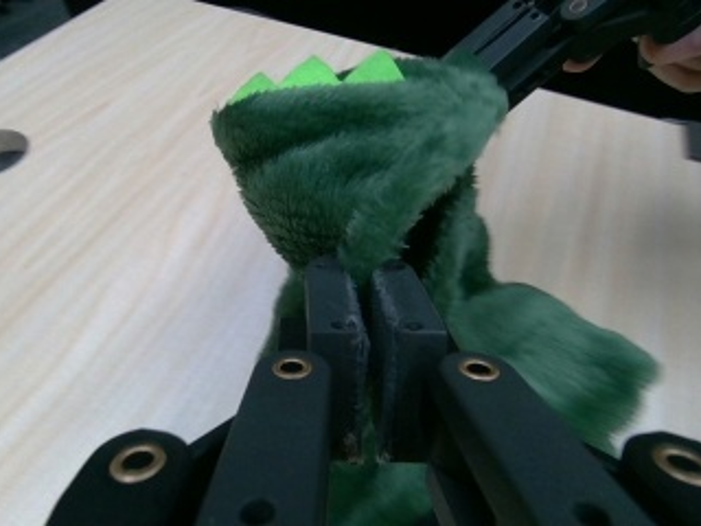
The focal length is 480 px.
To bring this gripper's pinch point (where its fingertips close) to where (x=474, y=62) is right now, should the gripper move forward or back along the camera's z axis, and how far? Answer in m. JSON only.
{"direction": "forward", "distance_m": 0.038}

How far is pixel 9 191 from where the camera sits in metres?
0.277

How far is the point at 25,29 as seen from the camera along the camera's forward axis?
5.510 feet

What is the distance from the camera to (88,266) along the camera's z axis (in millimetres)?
248

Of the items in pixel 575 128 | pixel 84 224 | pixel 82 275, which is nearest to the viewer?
pixel 82 275

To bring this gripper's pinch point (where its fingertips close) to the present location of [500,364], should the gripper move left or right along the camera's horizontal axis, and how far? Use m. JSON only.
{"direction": "right", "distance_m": 0.022}

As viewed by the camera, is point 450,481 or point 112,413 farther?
point 112,413

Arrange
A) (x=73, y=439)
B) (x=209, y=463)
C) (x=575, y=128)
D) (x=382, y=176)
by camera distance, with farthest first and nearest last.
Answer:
1. (x=575, y=128)
2. (x=73, y=439)
3. (x=382, y=176)
4. (x=209, y=463)

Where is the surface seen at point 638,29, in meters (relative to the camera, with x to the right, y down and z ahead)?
(0.086, -0.070, 0.149)

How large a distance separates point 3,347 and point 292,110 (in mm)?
202

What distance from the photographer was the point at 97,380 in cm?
21.0

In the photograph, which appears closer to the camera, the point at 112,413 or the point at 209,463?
the point at 209,463

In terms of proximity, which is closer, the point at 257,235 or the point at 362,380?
the point at 362,380

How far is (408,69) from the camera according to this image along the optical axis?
0.139m

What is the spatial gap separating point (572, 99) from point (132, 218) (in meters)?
0.337

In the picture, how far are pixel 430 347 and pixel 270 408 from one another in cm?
2.9

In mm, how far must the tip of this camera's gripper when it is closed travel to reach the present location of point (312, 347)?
38

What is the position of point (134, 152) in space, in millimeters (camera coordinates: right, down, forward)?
(-144, -74, 307)

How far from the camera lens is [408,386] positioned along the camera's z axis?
79mm

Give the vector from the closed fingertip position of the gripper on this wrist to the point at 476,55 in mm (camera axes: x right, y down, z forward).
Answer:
(40, -74, 43)

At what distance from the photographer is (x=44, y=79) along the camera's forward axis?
349 millimetres

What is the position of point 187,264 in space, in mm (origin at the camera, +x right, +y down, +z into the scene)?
(-90, 1, 255)

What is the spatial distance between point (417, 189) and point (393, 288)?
0.021 m

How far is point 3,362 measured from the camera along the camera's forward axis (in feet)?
0.690

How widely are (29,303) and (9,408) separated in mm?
56

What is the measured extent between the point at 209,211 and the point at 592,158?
0.262 metres

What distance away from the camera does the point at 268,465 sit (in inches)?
2.08
